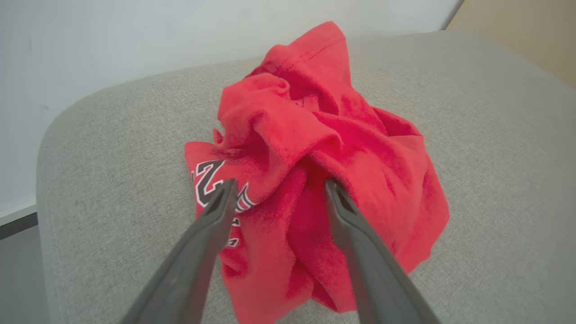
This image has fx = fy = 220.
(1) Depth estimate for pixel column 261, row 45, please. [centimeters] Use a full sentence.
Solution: Pixel column 261, row 45 lies at roughly 47.1 centimetres from the camera.
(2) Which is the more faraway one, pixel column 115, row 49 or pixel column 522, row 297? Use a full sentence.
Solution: Measured from the camera, the farther of pixel column 115, row 49 and pixel column 522, row 297 is pixel column 115, row 49.
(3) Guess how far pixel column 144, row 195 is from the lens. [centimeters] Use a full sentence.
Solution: The camera is separated from pixel column 144, row 195 by 16.6 centimetres.
